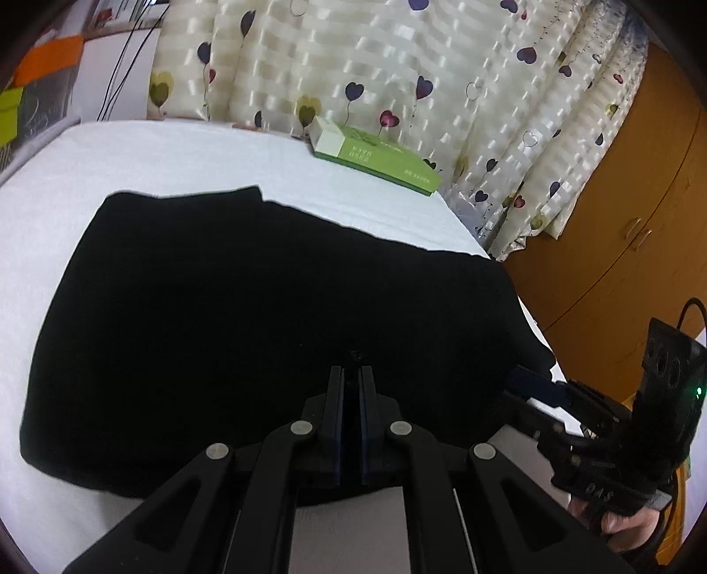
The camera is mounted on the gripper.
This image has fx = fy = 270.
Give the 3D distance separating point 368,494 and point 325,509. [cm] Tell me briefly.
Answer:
Looks like 2.5 cm.
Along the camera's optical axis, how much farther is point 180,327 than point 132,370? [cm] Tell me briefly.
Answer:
Looks like 2.6 cm.
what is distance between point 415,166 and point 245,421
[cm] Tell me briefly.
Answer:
About 46.6 cm.
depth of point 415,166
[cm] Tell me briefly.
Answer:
I'd estimate 42.9 cm.
